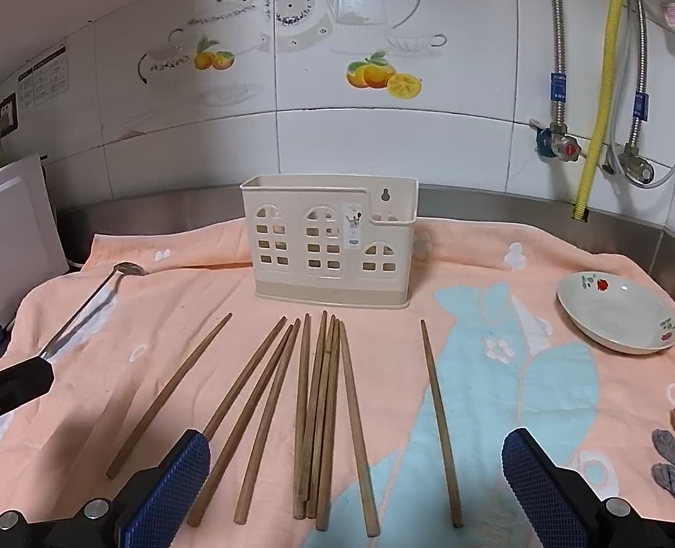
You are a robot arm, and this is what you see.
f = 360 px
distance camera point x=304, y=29 419 mm
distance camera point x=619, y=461 203 mm
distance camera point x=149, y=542 56 mm
